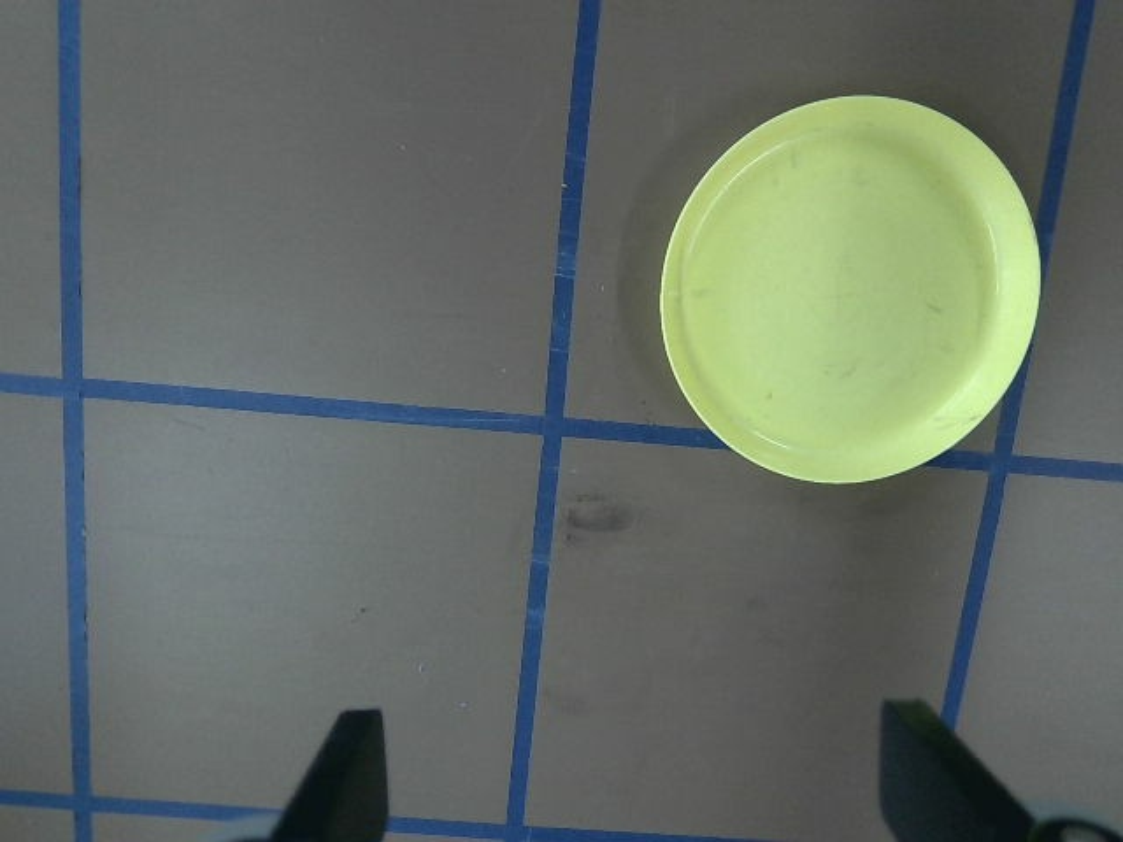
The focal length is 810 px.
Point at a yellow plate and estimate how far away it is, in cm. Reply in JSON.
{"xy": [848, 302], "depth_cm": 40.7}
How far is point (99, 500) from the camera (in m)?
0.422
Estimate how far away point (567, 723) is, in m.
0.453
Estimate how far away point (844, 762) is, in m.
0.462
